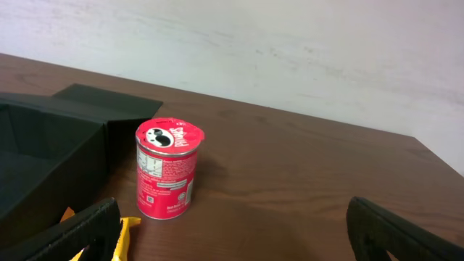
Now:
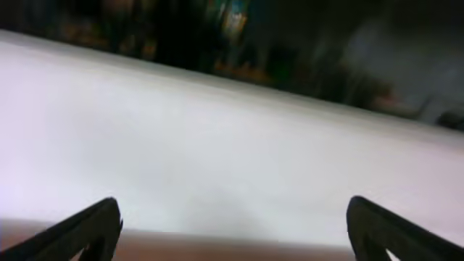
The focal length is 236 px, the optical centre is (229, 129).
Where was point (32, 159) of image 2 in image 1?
[117, 13]
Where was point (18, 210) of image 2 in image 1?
[102, 69]
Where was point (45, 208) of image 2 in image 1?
[123, 68]
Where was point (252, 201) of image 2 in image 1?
[308, 70]
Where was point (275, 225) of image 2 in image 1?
[328, 101]
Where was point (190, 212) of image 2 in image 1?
[247, 80]
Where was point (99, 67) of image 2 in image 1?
out of view
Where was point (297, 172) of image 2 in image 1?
[356, 35]
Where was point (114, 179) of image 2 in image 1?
[182, 37]
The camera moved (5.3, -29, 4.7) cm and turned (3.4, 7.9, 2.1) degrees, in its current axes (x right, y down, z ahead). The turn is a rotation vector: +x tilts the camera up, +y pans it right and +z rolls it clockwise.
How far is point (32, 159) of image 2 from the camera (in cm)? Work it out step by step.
In image 1: (117, 13)
Lens distortion: small
Corrected for the turn = (117, 13) rotated by (-3.4, -7.9, -2.1) degrees = (74, 26)
Shift in y = 26 − 159 = -133 px
Pixels from centre = 26 − 129 = -103 px
Depth = (focal length × move down − pixels from centre × move ahead) / shift = (236 × (-29) − (-103) × 4.7) / (-133) = (-6844 − (-484.1)) / (-133) = -6359.9 / (-133) = 47.8 cm
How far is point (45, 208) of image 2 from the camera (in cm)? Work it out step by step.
In image 1: (123, 68)
Lens distortion: small
Corrected for the turn = (123, 68) rotated by (-3.4, -7.9, -2.1) degrees = (81, 83)
Shift in y = 83 − 208 = -125 px
Pixels from centre = 83 − 129 = -46 px
Depth = (focal length × move down − pixels from centre × move ahead) / shift = (236 × (-29) − (-46) × 4.7) / (-125) = (-6844 − (-216.2)) / (-125) = -6627.8 / (-125) = 53.0 cm
